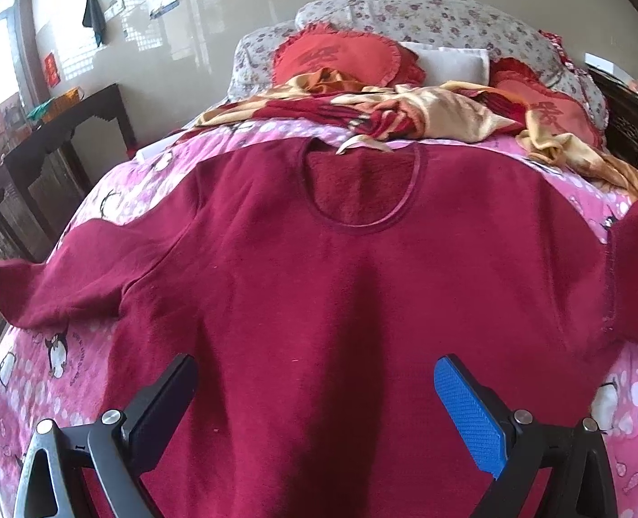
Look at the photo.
nearest to cam (pixel [422, 490]|the maroon sweater @ [356, 301])	pixel [422, 490]
pixel [300, 206] observed depth	9 inches
pixel [197, 482] depth value	4 inches
pixel [180, 263] camera distance	8 inches
viewer distance to pixel [108, 116]	44 inches
pixel [321, 171] camera distance	9 inches
direct distance pixel [180, 263]–the maroon sweater @ [356, 301]	6 inches
